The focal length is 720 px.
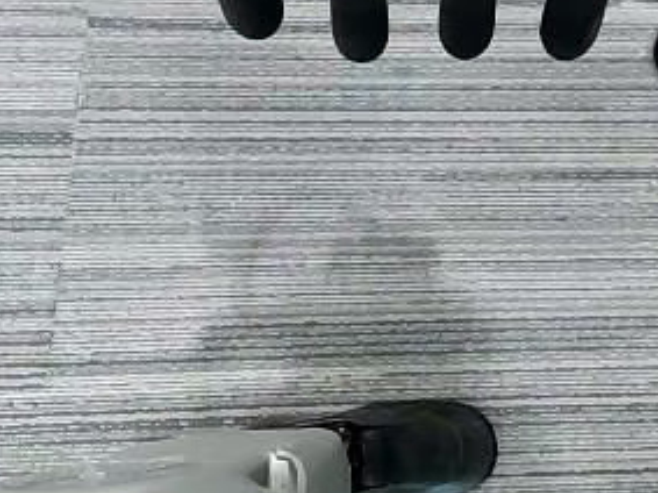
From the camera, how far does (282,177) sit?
581 mm

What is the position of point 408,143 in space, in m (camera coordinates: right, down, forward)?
(0.065, -0.085, 0.587)

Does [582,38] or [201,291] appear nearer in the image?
[582,38]

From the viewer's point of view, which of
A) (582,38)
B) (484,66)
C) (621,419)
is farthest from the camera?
(484,66)

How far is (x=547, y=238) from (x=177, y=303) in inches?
11.42

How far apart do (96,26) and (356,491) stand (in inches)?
16.54

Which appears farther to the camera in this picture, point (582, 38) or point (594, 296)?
point (594, 296)

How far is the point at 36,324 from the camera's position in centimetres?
56.6

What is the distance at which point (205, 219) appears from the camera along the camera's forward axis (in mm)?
576

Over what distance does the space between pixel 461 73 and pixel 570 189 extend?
0.134 meters

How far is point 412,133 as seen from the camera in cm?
58.9

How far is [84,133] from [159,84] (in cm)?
6.9

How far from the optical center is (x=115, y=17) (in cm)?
61.5

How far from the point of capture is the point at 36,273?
1.881ft

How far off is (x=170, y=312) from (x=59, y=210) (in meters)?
0.119

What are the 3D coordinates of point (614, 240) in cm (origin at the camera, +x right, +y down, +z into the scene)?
(23.0, -0.4, 56.6)

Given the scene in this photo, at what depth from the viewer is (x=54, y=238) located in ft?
1.895

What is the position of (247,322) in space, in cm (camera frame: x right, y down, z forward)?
(-6.0, 5.6, 56.0)

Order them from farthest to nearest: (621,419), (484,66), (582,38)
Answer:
(484,66)
(621,419)
(582,38)

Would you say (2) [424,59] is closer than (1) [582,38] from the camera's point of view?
No

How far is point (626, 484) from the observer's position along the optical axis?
529 millimetres

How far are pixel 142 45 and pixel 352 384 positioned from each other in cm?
32.4

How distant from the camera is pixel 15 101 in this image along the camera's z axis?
602 millimetres
